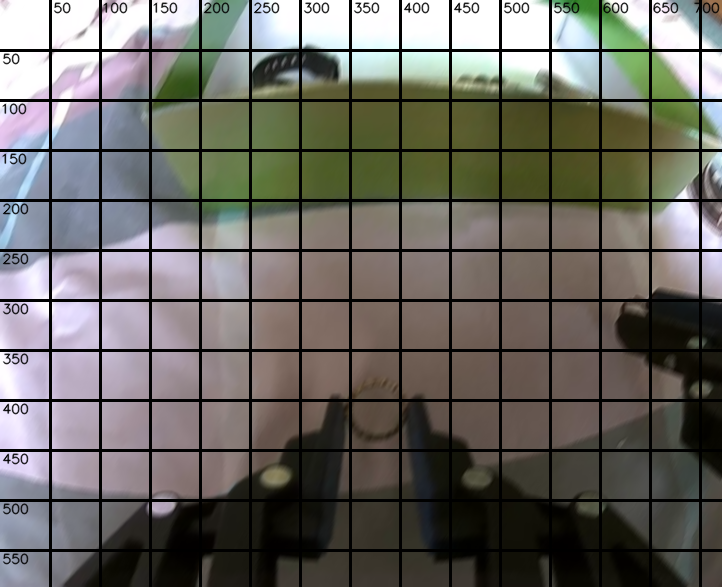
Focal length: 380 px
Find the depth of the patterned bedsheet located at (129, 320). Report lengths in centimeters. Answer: 15.5cm
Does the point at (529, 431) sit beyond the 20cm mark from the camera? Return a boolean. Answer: false
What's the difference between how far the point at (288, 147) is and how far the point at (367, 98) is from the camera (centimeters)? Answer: 2.2cm
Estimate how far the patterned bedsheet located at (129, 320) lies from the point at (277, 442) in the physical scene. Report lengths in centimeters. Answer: 9.3cm
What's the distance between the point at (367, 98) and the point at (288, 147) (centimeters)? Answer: 3.9cm
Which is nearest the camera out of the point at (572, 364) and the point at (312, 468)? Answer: the point at (312, 468)
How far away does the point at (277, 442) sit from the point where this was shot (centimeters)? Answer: 13.5cm
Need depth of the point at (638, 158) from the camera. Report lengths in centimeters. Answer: 13.6cm
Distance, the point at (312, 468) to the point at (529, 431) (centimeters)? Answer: 9.6cm
